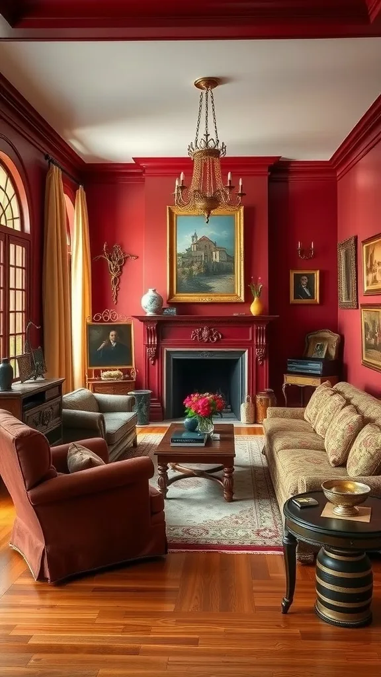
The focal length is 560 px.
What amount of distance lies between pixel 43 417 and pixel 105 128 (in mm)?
3725

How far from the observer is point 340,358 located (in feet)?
27.0

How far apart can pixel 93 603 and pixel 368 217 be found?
544 centimetres

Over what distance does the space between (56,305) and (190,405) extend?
2.63m

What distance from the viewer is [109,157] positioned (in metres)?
8.13

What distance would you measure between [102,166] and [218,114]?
109 inches

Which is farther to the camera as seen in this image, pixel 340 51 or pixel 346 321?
pixel 346 321

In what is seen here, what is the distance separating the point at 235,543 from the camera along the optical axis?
3955mm

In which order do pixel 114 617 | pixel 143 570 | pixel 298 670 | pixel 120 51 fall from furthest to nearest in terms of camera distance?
pixel 120 51 → pixel 143 570 → pixel 114 617 → pixel 298 670

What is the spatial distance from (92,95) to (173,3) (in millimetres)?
1964

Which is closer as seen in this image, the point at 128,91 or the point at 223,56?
the point at 223,56

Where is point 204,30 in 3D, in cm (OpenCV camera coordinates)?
(10, -228, 412)

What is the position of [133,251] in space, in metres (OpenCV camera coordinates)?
(-0.89, -1.36, 8.72)

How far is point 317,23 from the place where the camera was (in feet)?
13.4

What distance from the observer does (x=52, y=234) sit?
269 inches

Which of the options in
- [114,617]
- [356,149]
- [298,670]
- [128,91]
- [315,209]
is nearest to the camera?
[298,670]

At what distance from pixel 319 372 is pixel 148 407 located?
8.12 ft

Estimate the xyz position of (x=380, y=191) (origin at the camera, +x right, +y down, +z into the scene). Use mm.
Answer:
(2140, -1656, 6273)

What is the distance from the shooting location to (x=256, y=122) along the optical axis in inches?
260

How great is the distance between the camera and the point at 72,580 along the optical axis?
3.42 m

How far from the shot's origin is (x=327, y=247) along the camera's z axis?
27.9 feet

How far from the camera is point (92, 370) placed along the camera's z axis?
8.25 metres
